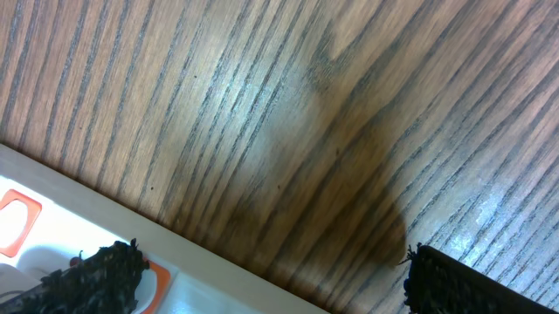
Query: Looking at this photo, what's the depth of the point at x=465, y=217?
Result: 98 mm
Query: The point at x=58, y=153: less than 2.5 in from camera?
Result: Nope
